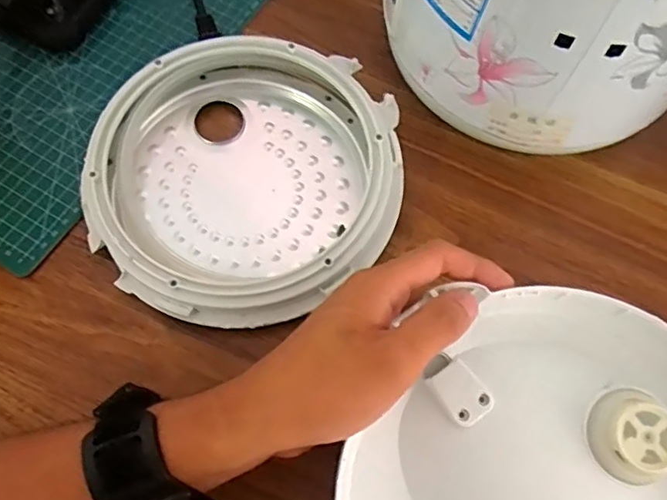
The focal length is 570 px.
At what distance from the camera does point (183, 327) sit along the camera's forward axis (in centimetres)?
33.2

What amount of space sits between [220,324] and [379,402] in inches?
4.93

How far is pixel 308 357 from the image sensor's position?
0.788 ft

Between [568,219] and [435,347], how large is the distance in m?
0.18

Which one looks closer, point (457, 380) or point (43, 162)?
point (457, 380)

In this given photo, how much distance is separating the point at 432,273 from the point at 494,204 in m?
0.13

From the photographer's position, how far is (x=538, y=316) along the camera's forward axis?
298mm

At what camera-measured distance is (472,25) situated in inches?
12.13

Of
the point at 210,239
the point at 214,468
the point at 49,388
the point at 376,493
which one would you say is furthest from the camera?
the point at 210,239

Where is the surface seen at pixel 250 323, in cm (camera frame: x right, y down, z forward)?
(-4.9, 4.3, 32.7)

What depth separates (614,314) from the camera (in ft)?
0.96

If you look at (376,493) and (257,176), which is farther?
(257,176)

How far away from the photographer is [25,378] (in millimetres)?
317

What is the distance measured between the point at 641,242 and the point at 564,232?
49 millimetres

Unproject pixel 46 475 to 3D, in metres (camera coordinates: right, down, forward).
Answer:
(-0.126, 0.100, 0.240)

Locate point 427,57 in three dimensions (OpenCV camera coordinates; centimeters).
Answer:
(5.7, -11.7, 35.4)

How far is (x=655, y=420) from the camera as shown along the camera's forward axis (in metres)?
0.27

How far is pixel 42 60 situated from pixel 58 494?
1.004ft

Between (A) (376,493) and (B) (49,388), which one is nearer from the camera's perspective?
(A) (376,493)

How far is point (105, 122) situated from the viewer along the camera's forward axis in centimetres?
35.8

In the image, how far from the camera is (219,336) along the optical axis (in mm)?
332

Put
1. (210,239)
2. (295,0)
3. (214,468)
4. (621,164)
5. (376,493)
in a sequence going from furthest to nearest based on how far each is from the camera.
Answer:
(295,0) → (621,164) → (210,239) → (376,493) → (214,468)

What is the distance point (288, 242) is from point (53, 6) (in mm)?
236
